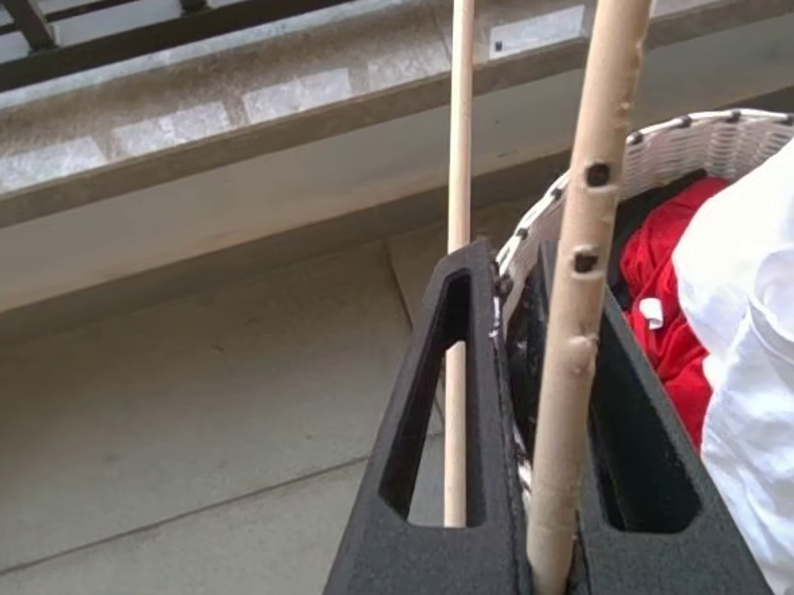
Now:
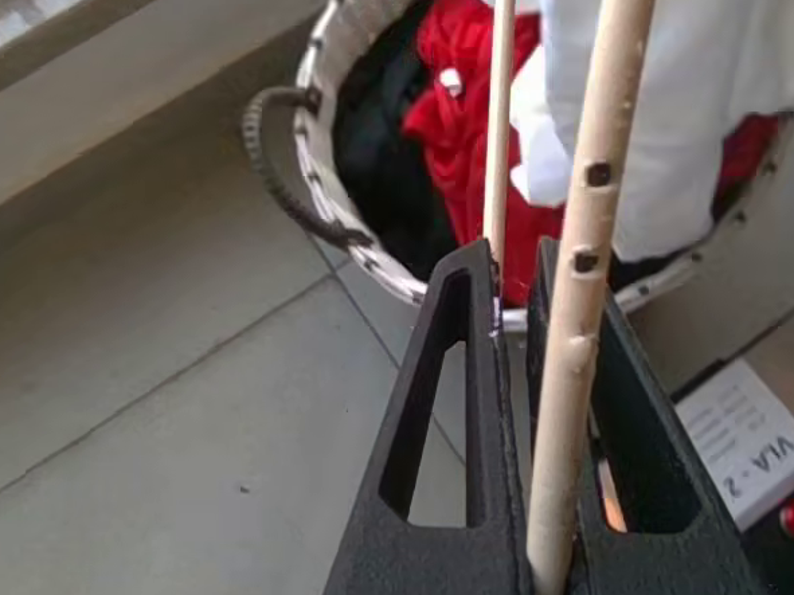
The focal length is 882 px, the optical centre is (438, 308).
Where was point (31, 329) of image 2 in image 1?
[130, 400]
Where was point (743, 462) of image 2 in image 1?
out of view
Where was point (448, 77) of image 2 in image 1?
[649, 307]
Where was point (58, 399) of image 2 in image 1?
[135, 480]
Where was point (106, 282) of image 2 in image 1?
[217, 374]
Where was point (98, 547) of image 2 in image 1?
out of view
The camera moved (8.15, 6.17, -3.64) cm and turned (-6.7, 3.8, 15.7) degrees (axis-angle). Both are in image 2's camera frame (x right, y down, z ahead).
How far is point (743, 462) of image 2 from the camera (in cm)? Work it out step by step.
In image 1: out of view, so can't triangulate
Estimated depth ≈ 64.0 cm
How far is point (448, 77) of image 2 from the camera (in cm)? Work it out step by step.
In image 1: (649, 307)
Lens distortion: small
With the camera's turn undone = (649, 307) rotated by (6.7, -3.8, -15.7) degrees = (568, 156)
Disparity in x = 568 - 448 = 120 px
Pixels from centre = 568 - 438 = 130 px
Depth = (focal length × move right - pixels from centre × move ahead) / disparity = (882 × 8.15 - 130 × (-3.64)) / 120 = (7188.3 - (-473.2)) / 120 = 7661.5 / 120 = 63.8 cm
